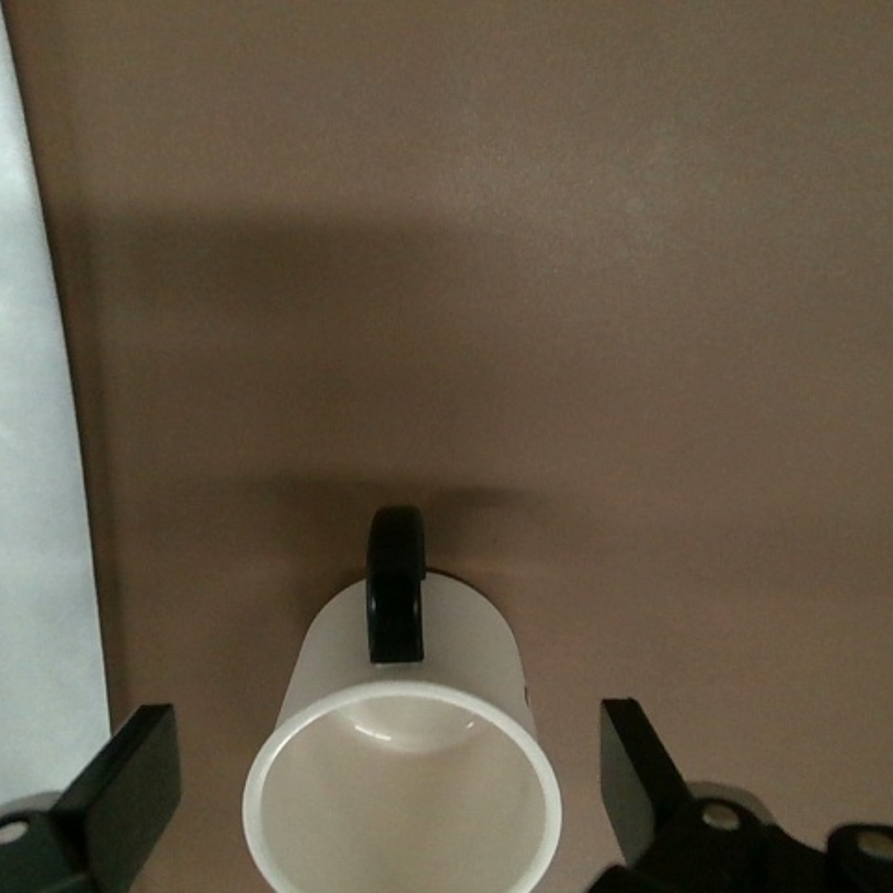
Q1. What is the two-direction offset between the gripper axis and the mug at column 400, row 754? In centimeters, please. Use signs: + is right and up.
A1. (-0.4, -8.5)

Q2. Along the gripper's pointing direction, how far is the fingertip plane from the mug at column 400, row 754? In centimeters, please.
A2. 13.1

